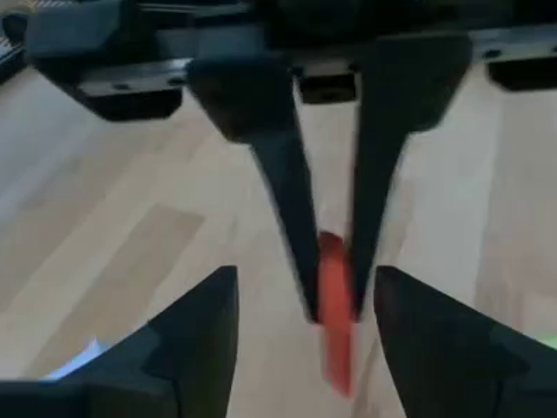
Looking at this photo, is point (521,212) farther from the camera than point (451,54)? True or false?

True

How far is point (522,218) beyond point (456,377) as seen from the camera, in centimeters?

23.6 centimeters

Which is the closer of the two, point (61,174) or point (267,394)?

Point (267,394)

What's the distance to point (54,20) from the camera position, in centimeters?

13.5 centimeters

